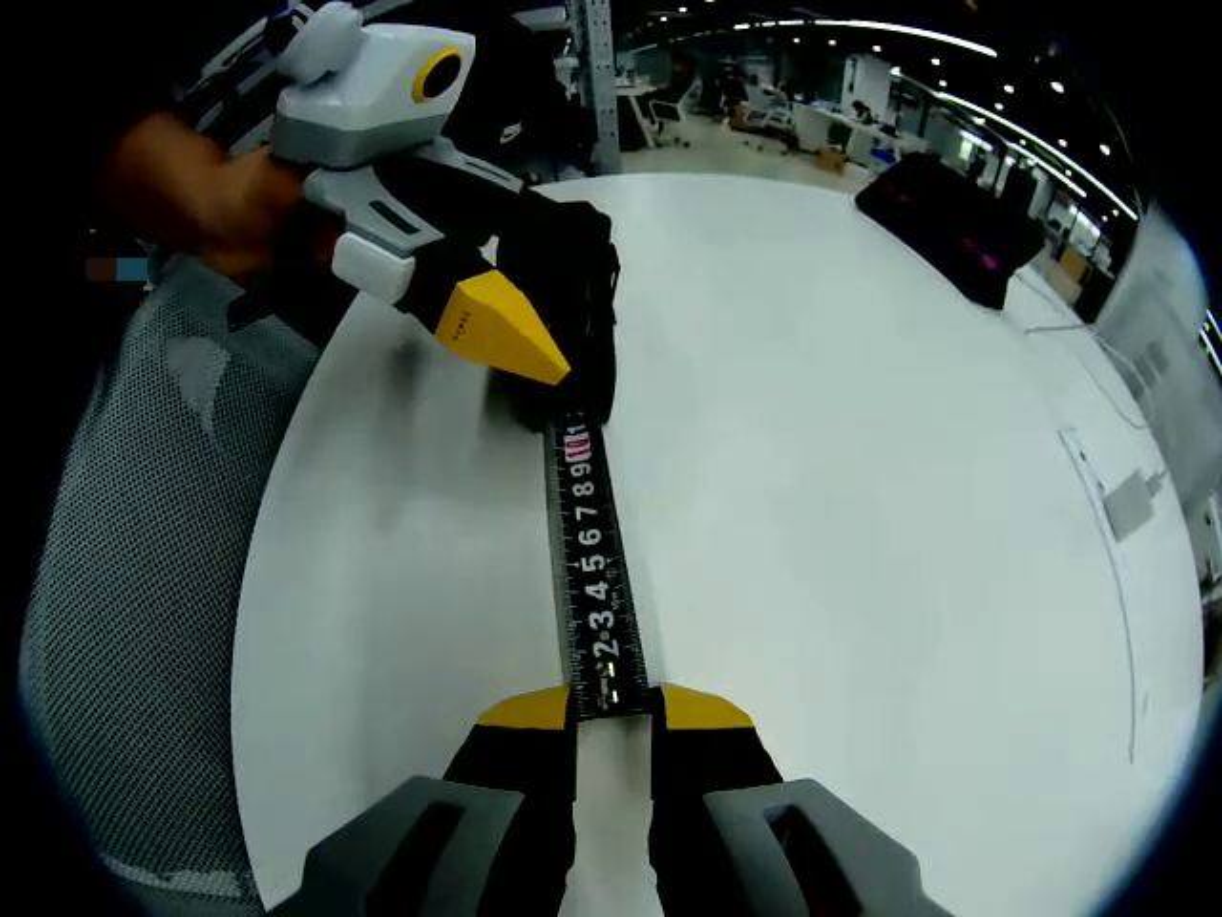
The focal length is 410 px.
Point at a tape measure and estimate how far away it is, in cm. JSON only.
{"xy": [600, 635], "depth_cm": 11.4}
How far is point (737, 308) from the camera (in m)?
0.22
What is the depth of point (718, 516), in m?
0.16
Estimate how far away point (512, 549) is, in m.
0.16
